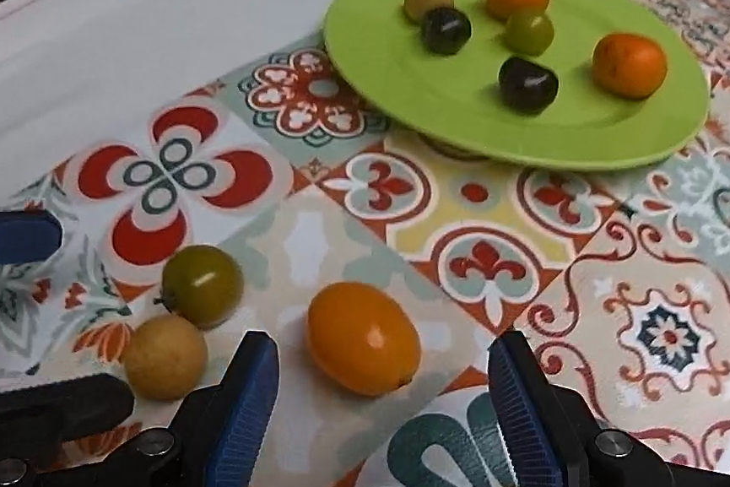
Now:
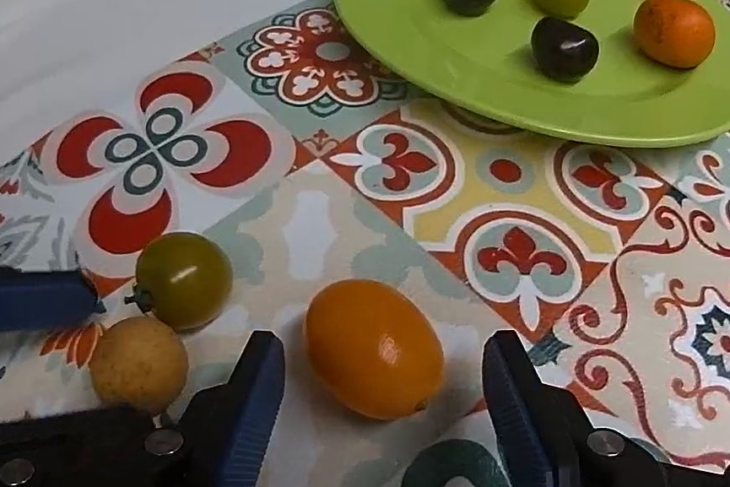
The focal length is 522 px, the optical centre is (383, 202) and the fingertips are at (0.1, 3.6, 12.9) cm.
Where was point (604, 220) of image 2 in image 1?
[560, 233]
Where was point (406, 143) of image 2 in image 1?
[388, 170]
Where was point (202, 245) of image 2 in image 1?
[218, 255]
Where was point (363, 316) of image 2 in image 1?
[355, 312]
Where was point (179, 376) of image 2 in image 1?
[201, 364]
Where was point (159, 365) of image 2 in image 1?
[187, 353]
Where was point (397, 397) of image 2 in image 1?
[383, 378]
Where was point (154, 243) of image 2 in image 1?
[175, 254]
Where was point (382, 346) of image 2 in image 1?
[372, 336]
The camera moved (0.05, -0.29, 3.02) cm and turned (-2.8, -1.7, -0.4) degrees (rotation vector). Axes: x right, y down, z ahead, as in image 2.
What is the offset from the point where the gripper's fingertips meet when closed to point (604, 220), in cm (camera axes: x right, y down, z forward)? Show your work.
In image 1: (560, 233)
Lens distortion: too large to triangulate
Depth ≈ 16.7 cm
Right of the camera ≈ 7.5 cm
Down from the camera ≈ 0.6 cm
From the fingertips = (right, down, depth) − fingertips = (7.5, 0.6, 16.7) − (0.1, 3.6, 12.9) = (7.4, -3.0, 3.8) cm
Is that point where the fingertips would close? no
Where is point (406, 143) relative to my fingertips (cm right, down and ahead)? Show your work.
In image 1: (388, 170)
Lens distortion: small
With the camera's turn undone = (388, 170) rotated by (2.8, 1.7, 0.4) degrees = (404, 144)
Disparity in x = 404 − 406 = -2 px, too small to triangulate
Depth ≈ 18.9 cm
Right of the camera = (x − centre x) × depth ÷ focal length = (406 − 383) × 18.9 ÷ 522 = 0.8 cm
Down from the camera = (y − centre y) × depth ÷ focal length = (143 − 202) × 18.9 ÷ 522 = -2.1 cm
From the fingertips = (right, down, depth) − fingertips = (0.8, -2.1, 18.9) − (0.1, 3.6, 12.9) = (0.7, -5.7, 6.0) cm
Is that point where the fingertips would close? no
